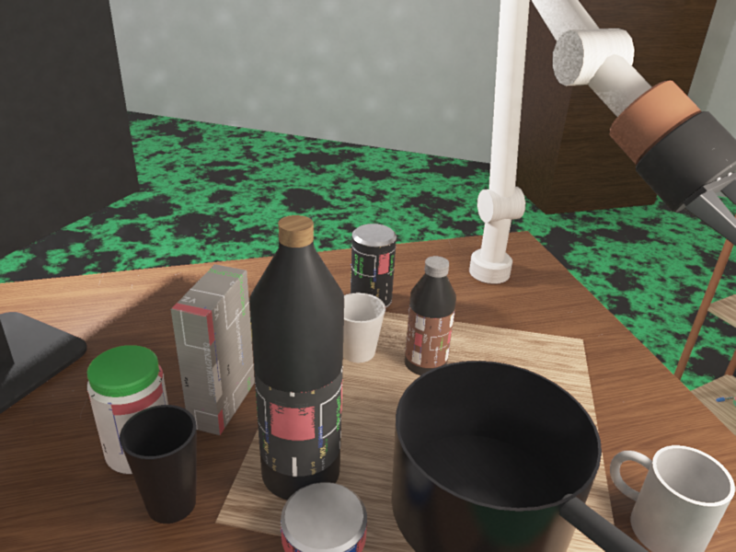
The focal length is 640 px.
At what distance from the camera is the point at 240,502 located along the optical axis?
2.220ft

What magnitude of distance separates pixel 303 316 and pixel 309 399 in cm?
9.5

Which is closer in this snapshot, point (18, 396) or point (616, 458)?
point (616, 458)

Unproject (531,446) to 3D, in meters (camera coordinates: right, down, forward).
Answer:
(0.189, 0.198, 0.738)

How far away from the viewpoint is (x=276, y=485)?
0.676m

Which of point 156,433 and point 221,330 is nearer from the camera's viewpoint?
point 156,433

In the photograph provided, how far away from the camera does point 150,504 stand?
0.636 m

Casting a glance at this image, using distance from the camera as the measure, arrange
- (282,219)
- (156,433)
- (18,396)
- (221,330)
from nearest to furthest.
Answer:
(282,219), (156,433), (221,330), (18,396)

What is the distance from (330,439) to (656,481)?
12.74 inches

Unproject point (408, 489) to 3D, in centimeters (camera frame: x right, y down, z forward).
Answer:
(3.8, 20.4, 60.9)

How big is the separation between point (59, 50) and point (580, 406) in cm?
75.0

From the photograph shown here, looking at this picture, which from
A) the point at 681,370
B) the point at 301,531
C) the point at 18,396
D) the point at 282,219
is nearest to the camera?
the point at 282,219

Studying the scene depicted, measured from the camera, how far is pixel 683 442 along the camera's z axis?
0.779 m

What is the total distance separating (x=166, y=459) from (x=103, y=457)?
175 millimetres

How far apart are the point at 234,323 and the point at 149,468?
19.6cm

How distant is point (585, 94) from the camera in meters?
2.455

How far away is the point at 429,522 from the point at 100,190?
2.144 ft

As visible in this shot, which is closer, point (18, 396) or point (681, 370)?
point (18, 396)

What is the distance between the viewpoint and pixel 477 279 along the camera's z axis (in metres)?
1.072

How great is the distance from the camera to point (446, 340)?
2.754 feet

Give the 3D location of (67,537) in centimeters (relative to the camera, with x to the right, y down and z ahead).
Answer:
(-29.9, 26.1, 63.5)

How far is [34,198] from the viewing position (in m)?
0.826

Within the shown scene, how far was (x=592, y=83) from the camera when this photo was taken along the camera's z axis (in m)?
0.628
